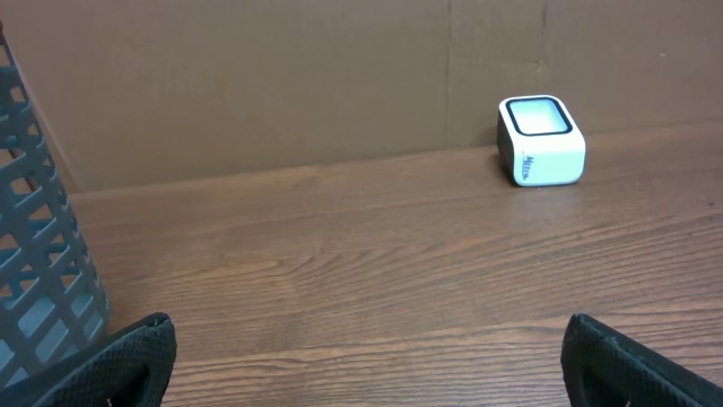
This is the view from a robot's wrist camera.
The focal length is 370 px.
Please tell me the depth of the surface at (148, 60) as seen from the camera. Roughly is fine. Estimated at 56 cm.
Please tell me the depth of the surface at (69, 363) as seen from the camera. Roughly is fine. Estimated at 7 cm.
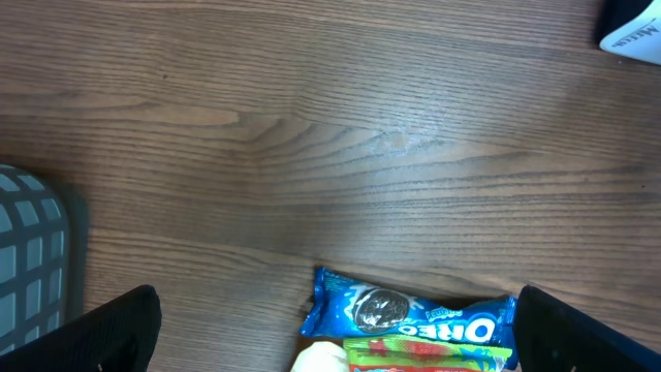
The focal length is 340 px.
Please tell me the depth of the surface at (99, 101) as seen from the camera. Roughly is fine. Estimated at 30 cm.
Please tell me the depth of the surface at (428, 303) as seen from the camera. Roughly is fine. Estimated at 29 cm.
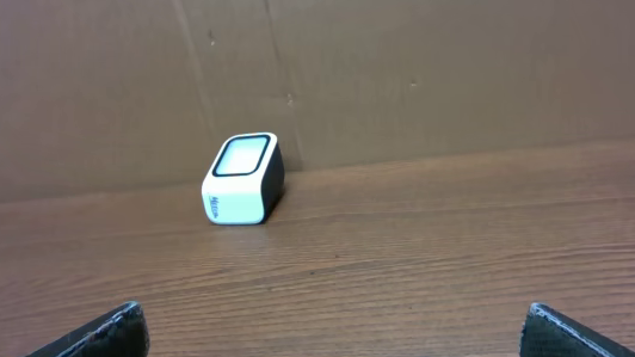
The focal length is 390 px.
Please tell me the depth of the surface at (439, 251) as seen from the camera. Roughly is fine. Estimated at 40 cm.
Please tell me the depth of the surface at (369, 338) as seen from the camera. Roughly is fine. Estimated at 32 cm.
